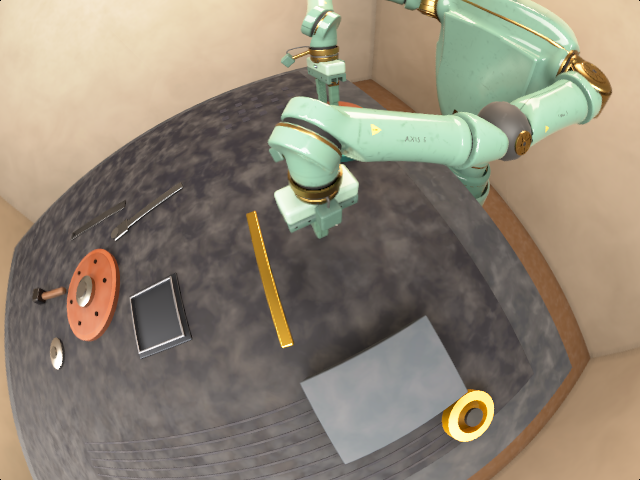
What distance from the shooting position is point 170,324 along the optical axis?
36.8 centimetres

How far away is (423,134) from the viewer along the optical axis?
0.753 feet

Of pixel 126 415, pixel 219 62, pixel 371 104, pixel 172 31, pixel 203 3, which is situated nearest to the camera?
pixel 126 415

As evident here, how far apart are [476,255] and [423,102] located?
1.852 meters

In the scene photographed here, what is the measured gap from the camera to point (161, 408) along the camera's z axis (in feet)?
0.975

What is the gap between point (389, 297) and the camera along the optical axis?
38.1cm

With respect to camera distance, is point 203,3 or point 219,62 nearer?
point 203,3

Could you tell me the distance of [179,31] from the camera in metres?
1.036

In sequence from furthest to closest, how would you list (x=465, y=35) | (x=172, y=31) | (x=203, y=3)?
(x=172, y=31) > (x=203, y=3) > (x=465, y=35)

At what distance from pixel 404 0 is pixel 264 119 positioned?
1.839ft

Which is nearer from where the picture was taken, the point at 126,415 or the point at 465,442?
the point at 465,442

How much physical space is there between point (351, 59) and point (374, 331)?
7.994 ft

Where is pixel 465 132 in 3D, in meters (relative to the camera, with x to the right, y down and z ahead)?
(0.175, -0.129, 0.232)

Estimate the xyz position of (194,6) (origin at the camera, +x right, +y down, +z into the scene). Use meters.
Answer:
(-0.866, -1.612, 0.927)

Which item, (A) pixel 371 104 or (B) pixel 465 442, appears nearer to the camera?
(B) pixel 465 442

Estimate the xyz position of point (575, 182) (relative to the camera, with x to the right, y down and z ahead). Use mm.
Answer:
(1435, -323, 770)

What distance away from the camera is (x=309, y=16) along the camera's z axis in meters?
0.334

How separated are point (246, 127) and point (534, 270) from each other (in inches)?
70.37

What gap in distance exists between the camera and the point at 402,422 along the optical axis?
0.798 ft

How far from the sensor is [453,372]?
26.7 centimetres

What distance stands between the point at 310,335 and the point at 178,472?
0.391 metres

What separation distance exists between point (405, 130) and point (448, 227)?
280 mm

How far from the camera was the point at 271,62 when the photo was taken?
1.616 m
